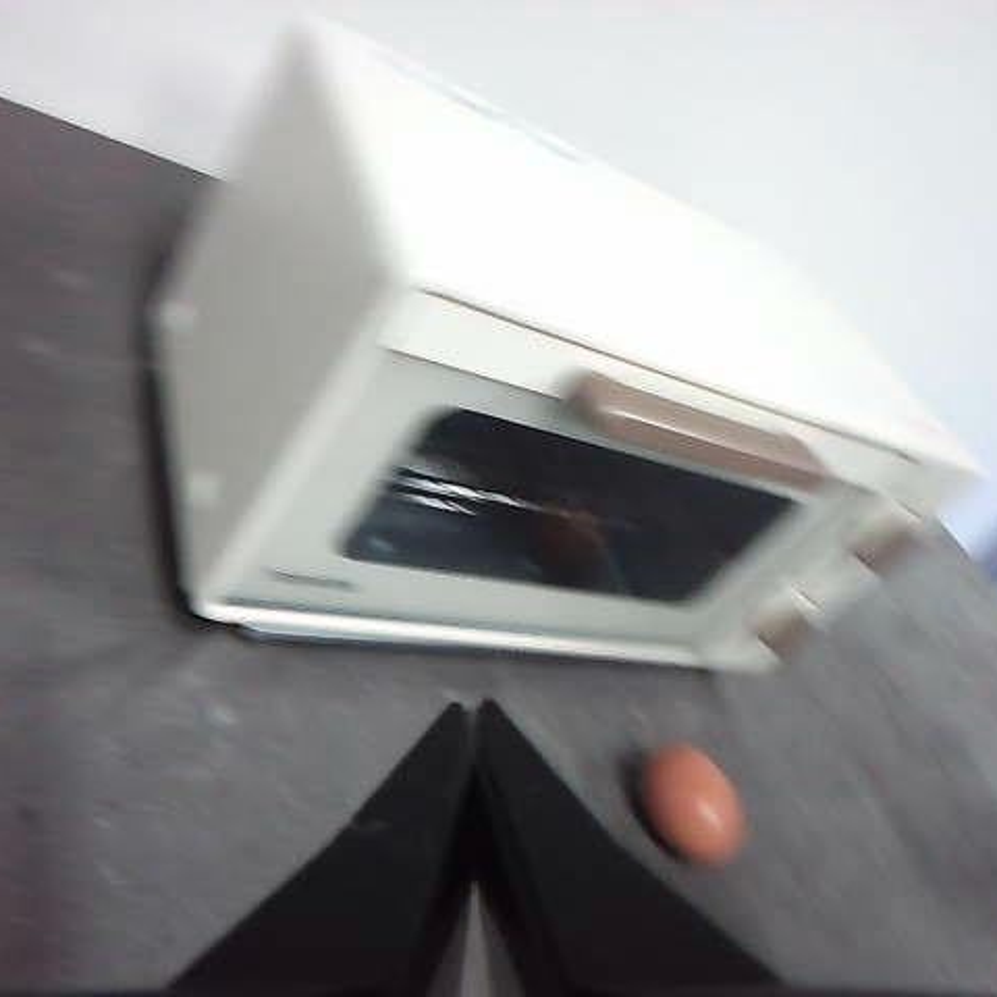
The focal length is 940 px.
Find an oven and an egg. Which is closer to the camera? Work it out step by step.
Oven: at (501, 416), depth: about 35.2 cm
Egg: at (690, 804), depth: about 46.6 cm
Depths: 35.2 < 46.6
Answer: oven
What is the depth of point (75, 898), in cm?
31.0
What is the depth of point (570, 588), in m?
0.47
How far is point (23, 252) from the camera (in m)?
0.54
